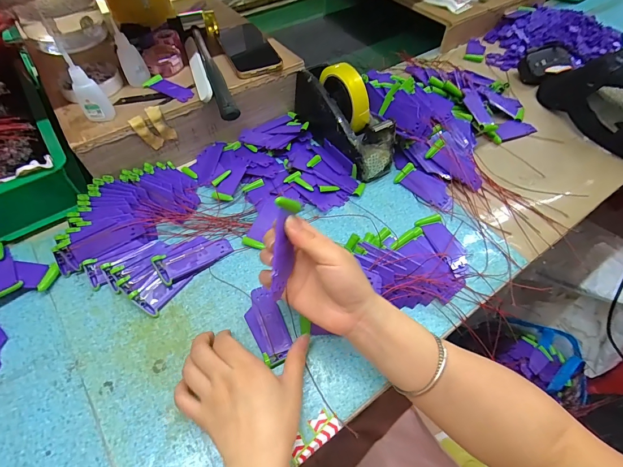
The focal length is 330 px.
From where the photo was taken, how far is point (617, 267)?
93.7cm

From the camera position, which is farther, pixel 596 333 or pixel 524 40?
pixel 596 333

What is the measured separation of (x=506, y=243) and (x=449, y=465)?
27.9cm

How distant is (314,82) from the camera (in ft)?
1.607

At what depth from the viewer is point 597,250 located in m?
1.015

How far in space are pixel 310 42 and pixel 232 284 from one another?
0.878m

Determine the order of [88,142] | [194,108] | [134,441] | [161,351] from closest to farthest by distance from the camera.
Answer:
[134,441] → [161,351] → [88,142] → [194,108]

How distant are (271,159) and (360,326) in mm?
306

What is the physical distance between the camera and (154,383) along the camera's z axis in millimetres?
330

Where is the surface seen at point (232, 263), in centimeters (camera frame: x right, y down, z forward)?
(-9.9, 3.7, 41.0)

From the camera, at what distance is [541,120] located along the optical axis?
1.940 ft

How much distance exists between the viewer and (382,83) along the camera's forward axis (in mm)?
579

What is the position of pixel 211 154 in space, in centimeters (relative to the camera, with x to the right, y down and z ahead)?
(-15.3, -12.1, 50.6)

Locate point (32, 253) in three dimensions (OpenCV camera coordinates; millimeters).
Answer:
(-349, 25, 412)

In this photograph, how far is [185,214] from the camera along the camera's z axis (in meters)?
0.440

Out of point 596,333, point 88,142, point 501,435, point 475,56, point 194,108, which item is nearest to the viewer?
point 501,435

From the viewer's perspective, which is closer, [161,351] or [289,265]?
[289,265]

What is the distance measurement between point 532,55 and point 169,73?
2.163 ft

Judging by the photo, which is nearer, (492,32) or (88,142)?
(88,142)

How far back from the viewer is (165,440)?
302 mm

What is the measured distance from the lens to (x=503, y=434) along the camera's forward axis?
272 mm

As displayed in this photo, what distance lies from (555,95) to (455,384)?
1.887 ft

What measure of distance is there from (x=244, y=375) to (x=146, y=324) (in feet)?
0.486
